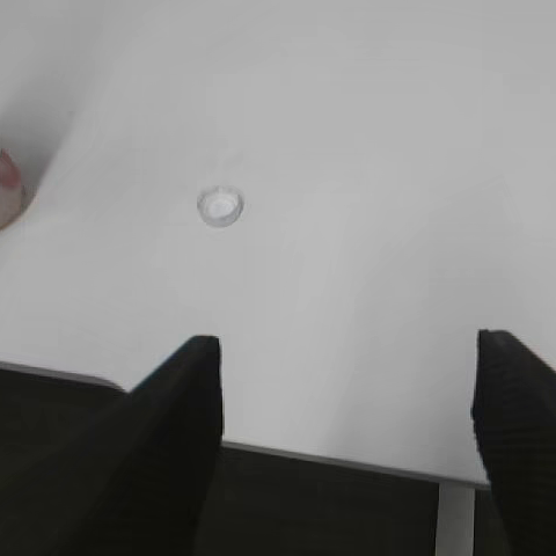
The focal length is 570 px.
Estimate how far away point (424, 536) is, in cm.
95.6
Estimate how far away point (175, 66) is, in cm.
46.1
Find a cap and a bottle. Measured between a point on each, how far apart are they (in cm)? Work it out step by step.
Cap: at (220, 206), depth ≈ 39.9 cm
Bottle: at (1, 185), depth ≈ 36.5 cm
Difference across the image ≈ 13.1 cm
Depth difference = 39.9 − 36.5 = 3.4 cm
Straight-line distance = √(difference across the image² + depth difference²) = √(13.1² + 3.4²) = 13.5 cm
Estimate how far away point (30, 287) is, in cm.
36.3
